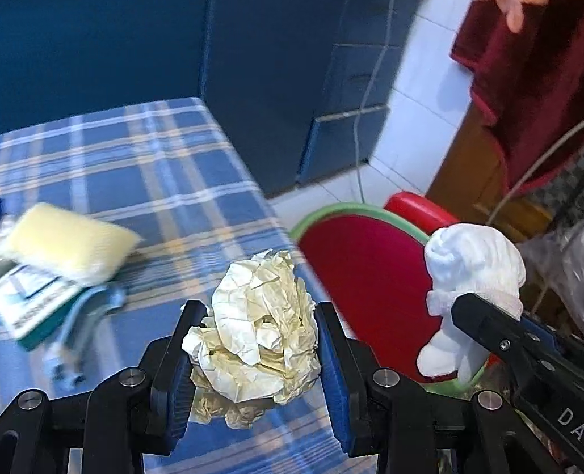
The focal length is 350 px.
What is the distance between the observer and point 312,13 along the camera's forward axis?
2.299 ft

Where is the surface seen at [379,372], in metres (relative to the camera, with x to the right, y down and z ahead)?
(0.023, 0.035, 0.084)

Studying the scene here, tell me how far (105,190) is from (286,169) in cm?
82.3

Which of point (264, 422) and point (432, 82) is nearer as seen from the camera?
point (264, 422)

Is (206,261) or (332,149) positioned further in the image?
(332,149)

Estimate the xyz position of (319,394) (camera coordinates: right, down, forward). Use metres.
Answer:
(0.018, 0.096, 0.199)

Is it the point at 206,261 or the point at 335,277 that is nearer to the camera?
the point at 206,261

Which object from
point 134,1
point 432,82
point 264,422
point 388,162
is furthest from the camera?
point 388,162

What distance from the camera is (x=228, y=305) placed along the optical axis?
9.6cm

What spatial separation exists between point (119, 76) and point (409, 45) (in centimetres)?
95.6

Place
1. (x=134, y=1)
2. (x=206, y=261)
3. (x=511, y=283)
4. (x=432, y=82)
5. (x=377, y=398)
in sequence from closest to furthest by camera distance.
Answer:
(x=377, y=398) < (x=511, y=283) < (x=206, y=261) < (x=134, y=1) < (x=432, y=82)

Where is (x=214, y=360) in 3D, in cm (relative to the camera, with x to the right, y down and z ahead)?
(-2.1, 3.5, 9.2)

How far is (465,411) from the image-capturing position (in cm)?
7.2

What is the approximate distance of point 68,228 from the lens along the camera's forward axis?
18.9 cm

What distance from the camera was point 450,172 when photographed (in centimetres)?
101.9

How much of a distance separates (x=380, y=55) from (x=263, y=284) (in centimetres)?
109.3

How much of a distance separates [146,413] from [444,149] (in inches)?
49.36

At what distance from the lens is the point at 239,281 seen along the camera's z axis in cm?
10.2

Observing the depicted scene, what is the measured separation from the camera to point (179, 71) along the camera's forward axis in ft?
1.944

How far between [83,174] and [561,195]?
3.663 ft

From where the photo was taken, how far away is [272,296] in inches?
4.00

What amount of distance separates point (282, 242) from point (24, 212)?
225 mm

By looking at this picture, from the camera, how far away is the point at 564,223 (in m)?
0.482
